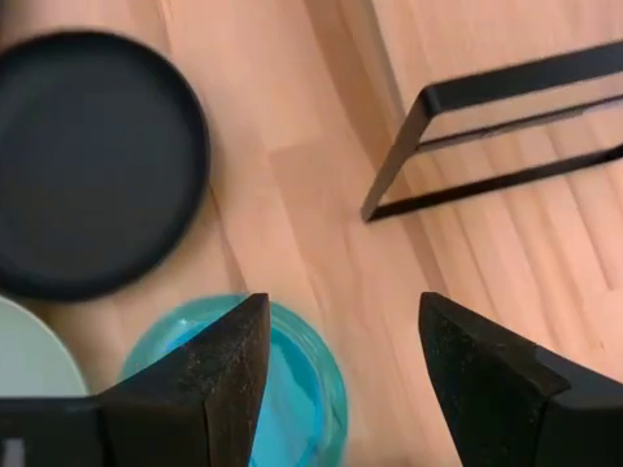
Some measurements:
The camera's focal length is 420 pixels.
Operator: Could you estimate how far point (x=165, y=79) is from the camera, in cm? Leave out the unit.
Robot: 30.5
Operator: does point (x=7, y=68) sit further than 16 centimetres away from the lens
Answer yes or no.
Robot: Yes
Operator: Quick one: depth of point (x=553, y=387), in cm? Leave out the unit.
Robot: 6.1
